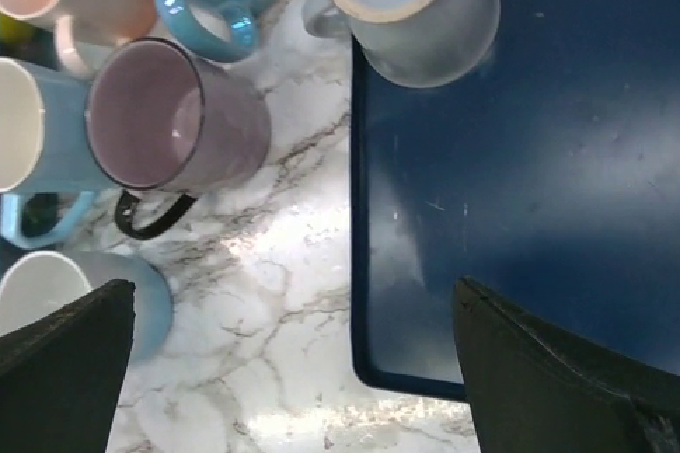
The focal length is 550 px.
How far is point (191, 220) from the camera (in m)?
0.413
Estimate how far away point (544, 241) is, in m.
0.314
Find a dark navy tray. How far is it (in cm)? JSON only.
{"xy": [576, 176], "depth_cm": 30.7}
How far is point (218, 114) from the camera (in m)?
0.315
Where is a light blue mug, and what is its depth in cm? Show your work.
Location: (18, 112)
Opposite edges: (4, 57), (54, 242)
Apparent span = sqrt((54 - 4)^2 + (242 - 57)^2) = 192 px
Physical span: about 12.3 cm
Distance from the camera = focal length * physical span / apparent span = 550 * 12.3 / 192 = 35.2 cm
